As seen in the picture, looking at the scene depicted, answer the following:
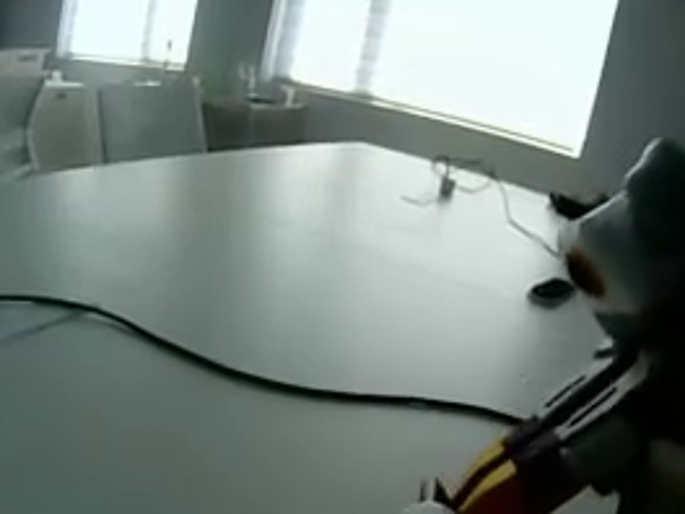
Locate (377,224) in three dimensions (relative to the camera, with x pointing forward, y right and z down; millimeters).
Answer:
(1106, 70, -66)

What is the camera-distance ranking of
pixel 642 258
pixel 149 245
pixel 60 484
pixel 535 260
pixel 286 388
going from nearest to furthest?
pixel 642 258 < pixel 60 484 < pixel 286 388 < pixel 149 245 < pixel 535 260

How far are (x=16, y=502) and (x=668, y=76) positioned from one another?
2.433 metres

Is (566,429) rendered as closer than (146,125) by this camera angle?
Yes

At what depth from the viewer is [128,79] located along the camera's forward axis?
375.9 centimetres

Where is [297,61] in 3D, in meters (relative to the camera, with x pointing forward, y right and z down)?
(3.046, -0.283, -1.136)

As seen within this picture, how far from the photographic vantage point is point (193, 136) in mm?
1989

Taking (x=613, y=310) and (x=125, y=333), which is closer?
(x=613, y=310)

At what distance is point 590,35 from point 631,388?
243.1 cm

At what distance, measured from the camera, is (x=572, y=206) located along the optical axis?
1.627m

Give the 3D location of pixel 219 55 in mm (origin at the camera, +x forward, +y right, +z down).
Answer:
(3248, -796, -1267)

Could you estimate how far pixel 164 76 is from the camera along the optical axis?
3.563m

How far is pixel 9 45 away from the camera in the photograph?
4755 millimetres

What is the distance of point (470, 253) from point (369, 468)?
2.257ft

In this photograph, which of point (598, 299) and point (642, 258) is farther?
point (598, 299)

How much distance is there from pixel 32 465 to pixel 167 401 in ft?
0.465

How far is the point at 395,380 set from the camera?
0.555 meters

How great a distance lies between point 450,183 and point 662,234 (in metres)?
1.450

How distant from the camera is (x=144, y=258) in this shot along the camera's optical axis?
74.8cm

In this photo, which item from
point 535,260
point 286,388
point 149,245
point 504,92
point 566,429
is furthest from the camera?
point 504,92

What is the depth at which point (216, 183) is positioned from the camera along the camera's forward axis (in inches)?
48.16

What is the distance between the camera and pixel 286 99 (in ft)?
9.441

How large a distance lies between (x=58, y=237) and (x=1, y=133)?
6.754 ft
